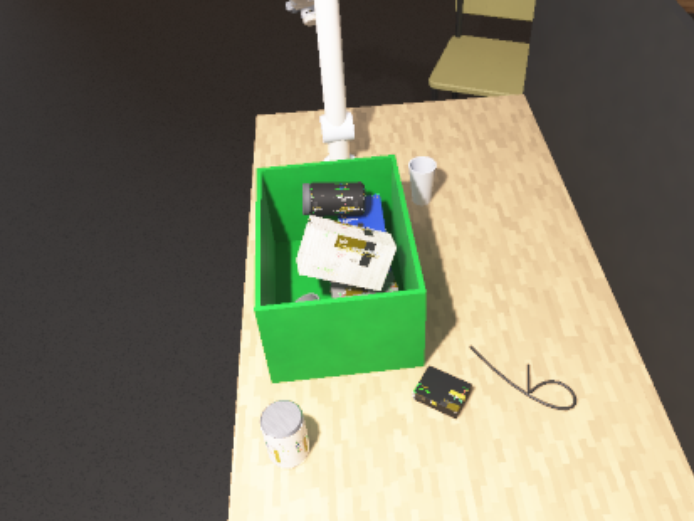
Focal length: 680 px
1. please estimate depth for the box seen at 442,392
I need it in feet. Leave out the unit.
4
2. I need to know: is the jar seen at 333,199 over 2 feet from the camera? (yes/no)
Yes
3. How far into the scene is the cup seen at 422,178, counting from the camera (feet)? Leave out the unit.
5
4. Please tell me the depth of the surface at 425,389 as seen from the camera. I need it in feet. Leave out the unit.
4
